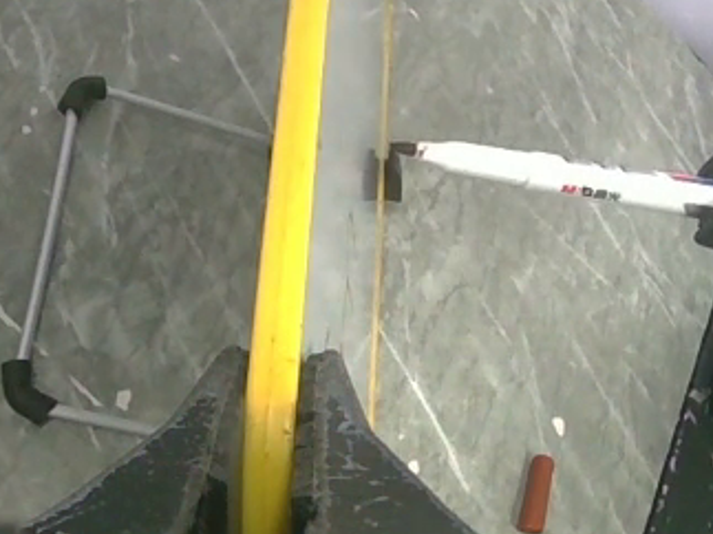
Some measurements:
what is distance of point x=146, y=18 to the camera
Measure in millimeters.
It's roughly 458 mm from the lens.

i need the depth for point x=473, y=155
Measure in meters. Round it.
It's 0.25 m away.

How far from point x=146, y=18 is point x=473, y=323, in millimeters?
~227 mm

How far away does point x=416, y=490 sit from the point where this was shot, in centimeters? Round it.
It's about 9 cm away.

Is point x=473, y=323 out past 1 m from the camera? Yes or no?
no

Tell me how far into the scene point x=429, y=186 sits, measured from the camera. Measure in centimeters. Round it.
53 cm.

